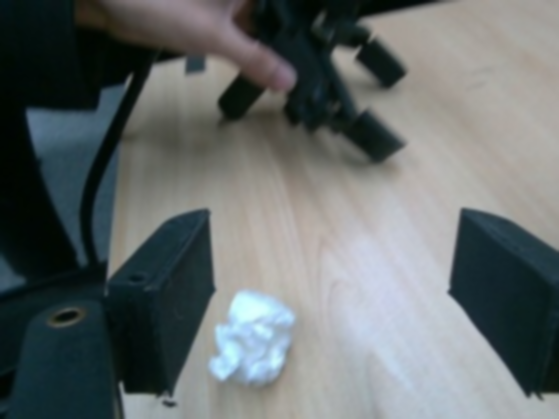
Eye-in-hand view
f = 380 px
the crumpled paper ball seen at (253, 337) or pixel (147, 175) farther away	pixel (147, 175)
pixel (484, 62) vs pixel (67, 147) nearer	pixel (484, 62)
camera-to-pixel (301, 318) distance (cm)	19.6
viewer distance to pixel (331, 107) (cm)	22.1
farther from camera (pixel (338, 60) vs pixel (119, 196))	pixel (338, 60)
